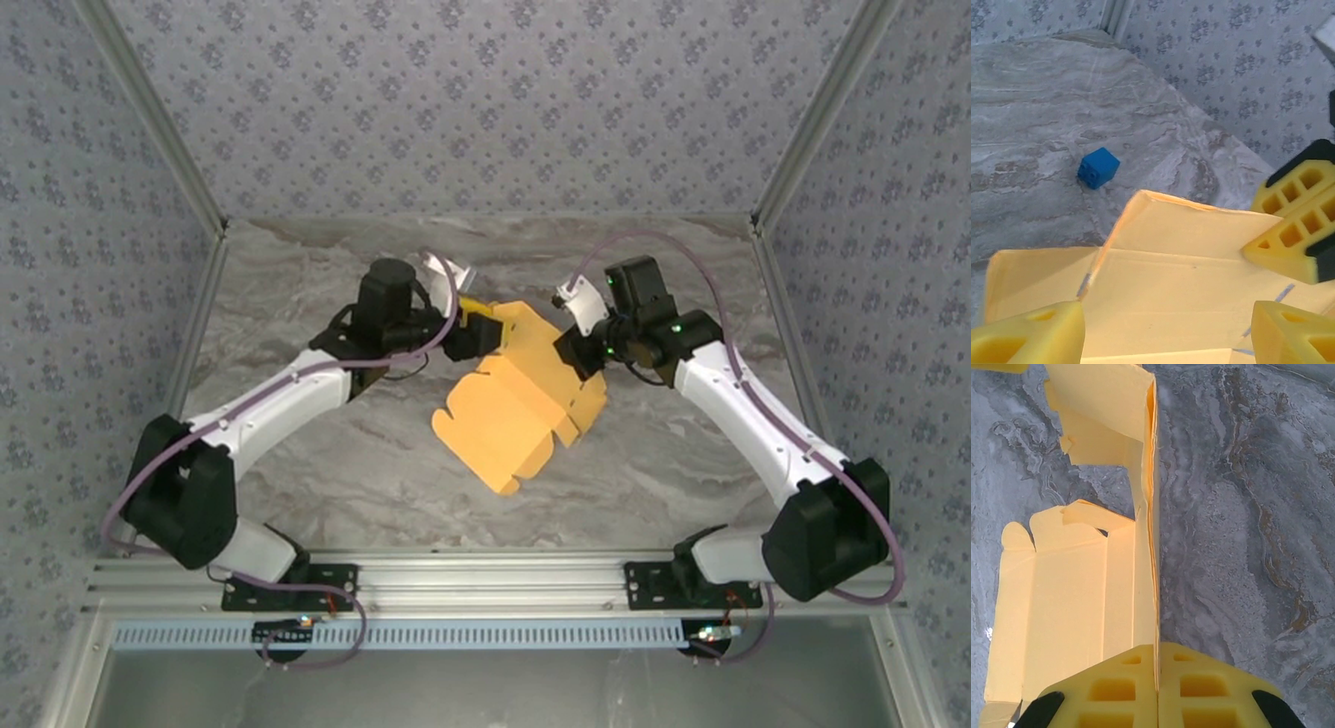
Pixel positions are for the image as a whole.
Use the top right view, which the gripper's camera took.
In order to align with the small blue cube at <1098, 167>, should the arm translate left or right?
=> It's left for the small blue cube at <1098, 167>.
Approach-axis distance from fingertips to the small blue cube at <1098, 167>, please.
=> About 30.0 cm.
What's the approach distance from the fingertips to the creased card at <1167, 279>?
=> Close to 6.4 cm.
